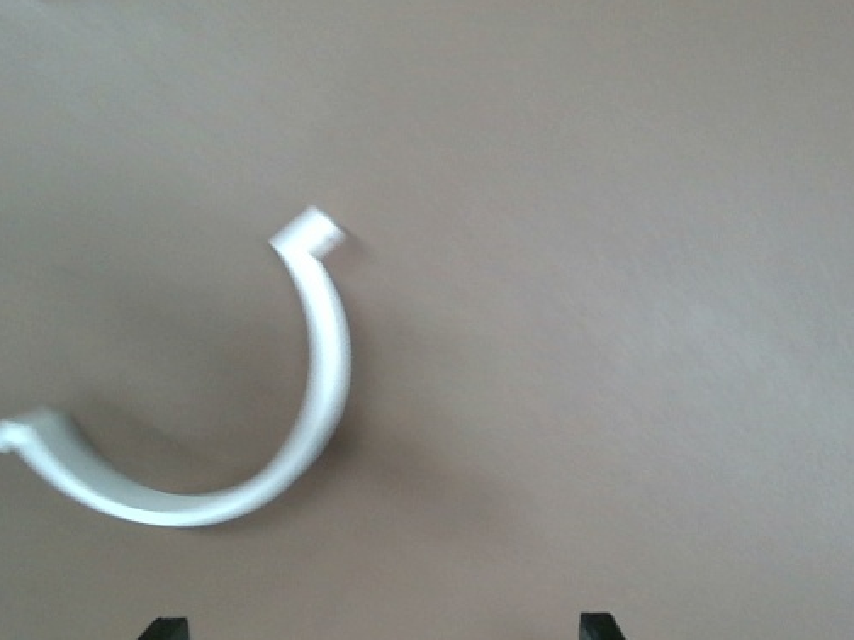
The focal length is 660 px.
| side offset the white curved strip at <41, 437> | Left by 17.3 cm |
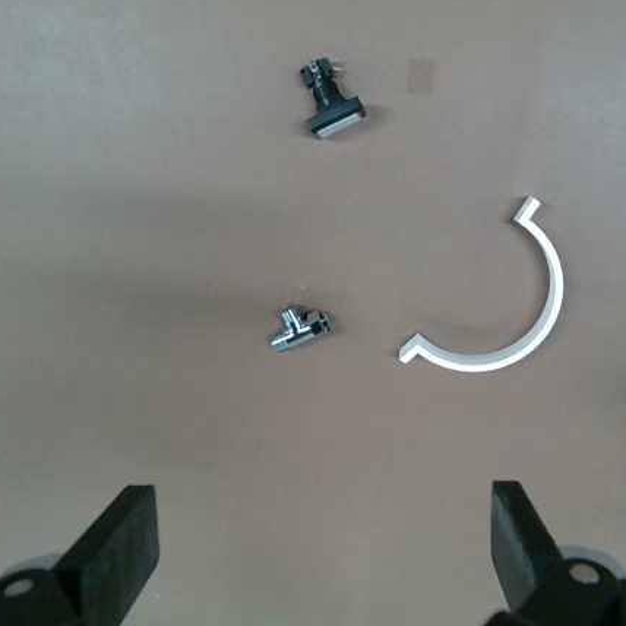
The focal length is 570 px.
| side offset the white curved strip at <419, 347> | Right by 6.3 cm |
